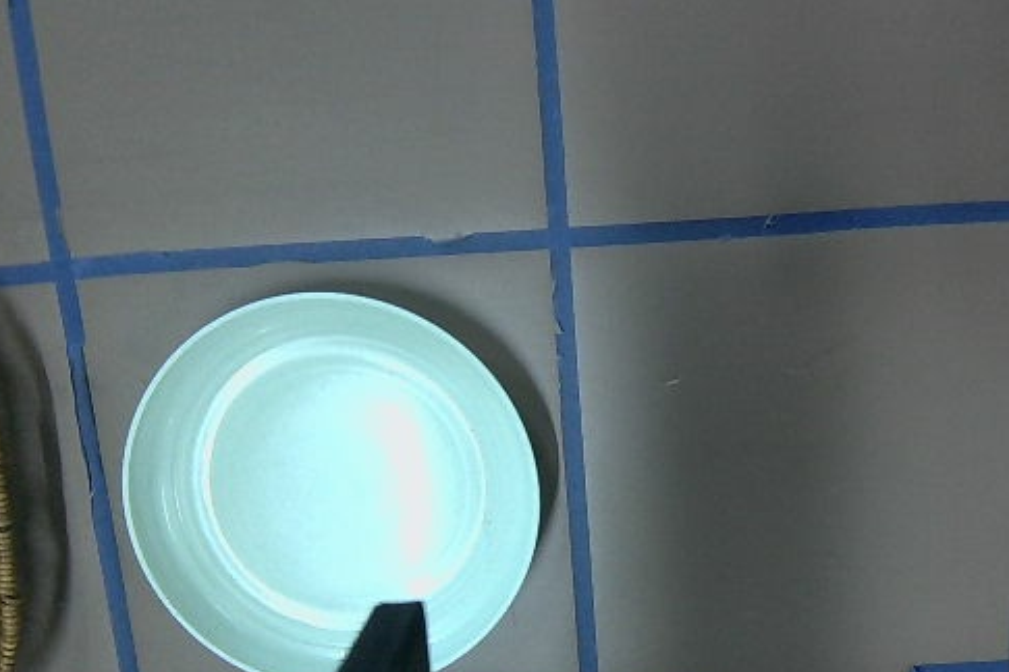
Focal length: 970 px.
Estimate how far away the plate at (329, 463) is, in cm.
46.7
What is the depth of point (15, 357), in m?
0.47
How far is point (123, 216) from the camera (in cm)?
46.0
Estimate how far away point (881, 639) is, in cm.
50.5
